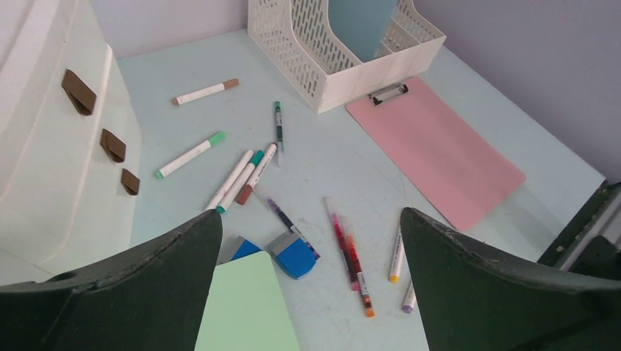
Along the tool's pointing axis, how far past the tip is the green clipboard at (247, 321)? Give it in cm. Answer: Approx. 2.2 cm.
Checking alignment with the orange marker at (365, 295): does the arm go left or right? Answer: It's right for the orange marker at (365, 295).
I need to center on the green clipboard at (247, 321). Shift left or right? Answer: Left.
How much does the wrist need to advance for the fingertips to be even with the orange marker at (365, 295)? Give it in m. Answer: Looks like 0.063 m.
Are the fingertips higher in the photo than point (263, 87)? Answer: No.
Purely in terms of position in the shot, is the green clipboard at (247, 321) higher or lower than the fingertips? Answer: The green clipboard at (247, 321) is lower in the shot.
